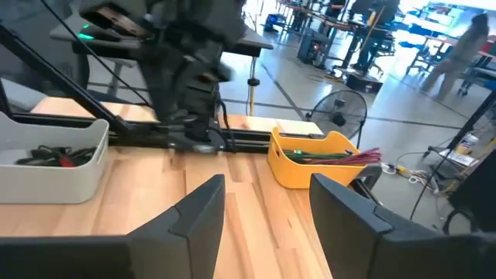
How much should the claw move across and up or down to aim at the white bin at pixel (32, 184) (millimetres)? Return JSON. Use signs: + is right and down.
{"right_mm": -310, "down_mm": 124}
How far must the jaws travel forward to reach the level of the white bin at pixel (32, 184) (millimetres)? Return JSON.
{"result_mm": 207}
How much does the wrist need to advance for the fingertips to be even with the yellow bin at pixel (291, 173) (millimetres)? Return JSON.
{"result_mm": 355}
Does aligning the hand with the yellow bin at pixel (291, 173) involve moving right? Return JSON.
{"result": true}
